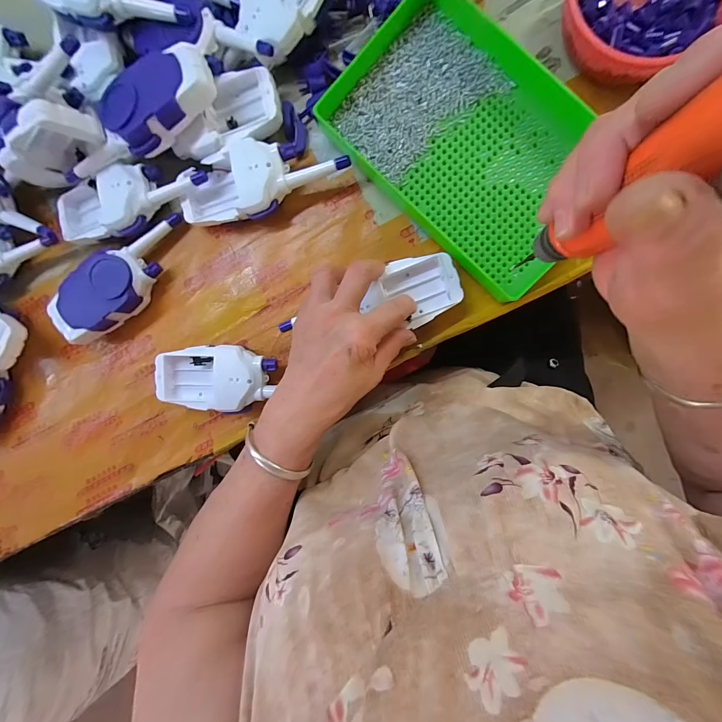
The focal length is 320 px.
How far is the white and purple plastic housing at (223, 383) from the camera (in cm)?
33.1
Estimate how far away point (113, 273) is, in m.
0.318
